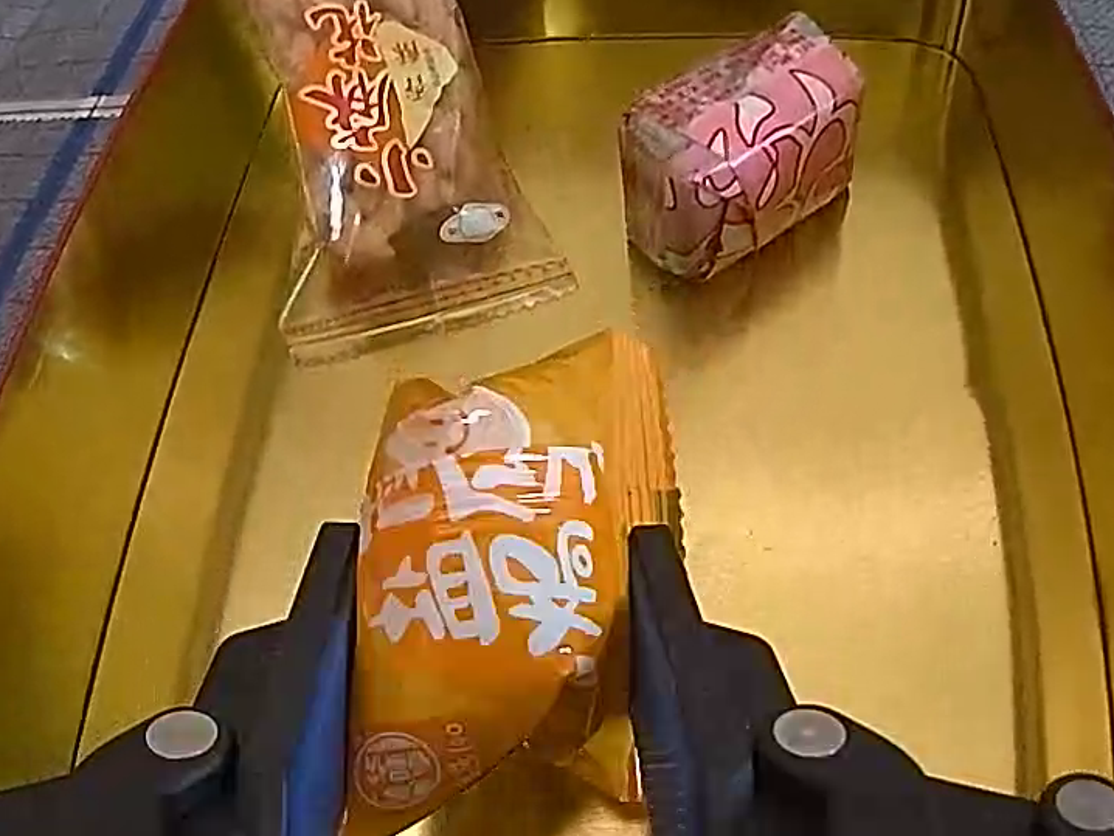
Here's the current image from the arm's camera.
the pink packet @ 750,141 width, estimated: 3.5 cm.
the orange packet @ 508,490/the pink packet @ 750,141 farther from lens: The pink packet.
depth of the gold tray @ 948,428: 16.3 cm.
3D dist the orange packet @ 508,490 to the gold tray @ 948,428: 10.6 cm.
